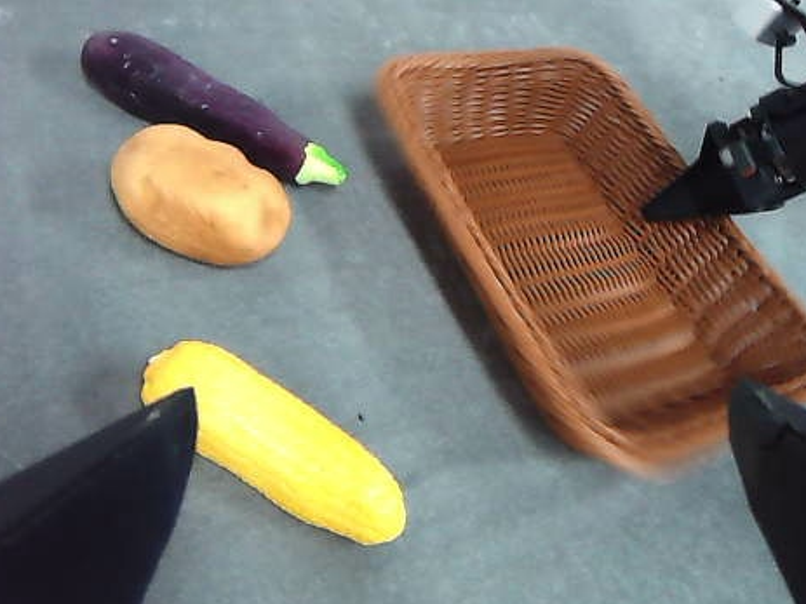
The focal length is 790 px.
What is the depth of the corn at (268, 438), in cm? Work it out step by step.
Actual size ≈ 13.5 cm
Opposite edges: (152, 361), (402, 528)
Size in pixels = √((402 - 152)² + (528 - 361)²) = 301 px
Distance from the camera = focal length · actual size / size in pixels = 790 · 13.5 / 301 = 35.4 cm
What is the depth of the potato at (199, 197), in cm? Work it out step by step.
Actual size ≈ 9.4 cm
Opposite edges: (115, 155), (281, 238)
Size in pixels = √((281 - 115)² + (238 - 155)²) = 186 px
Distance from the camera = focal length · actual size / size in pixels = 790 · 9.4 / 186 = 39.9 cm
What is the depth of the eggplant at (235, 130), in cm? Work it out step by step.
Actual size ≈ 16.6 cm
Opposite edges: (84, 44), (329, 184)
Size in pixels = √((329 - 84)² + (184 - 44)²) = 282 px
Distance from the camera = focal length · actual size / size in pixels = 790 · 16.6 / 282 = 46.5 cm
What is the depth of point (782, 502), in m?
0.114
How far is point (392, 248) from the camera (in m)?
0.492
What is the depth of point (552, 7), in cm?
75.1
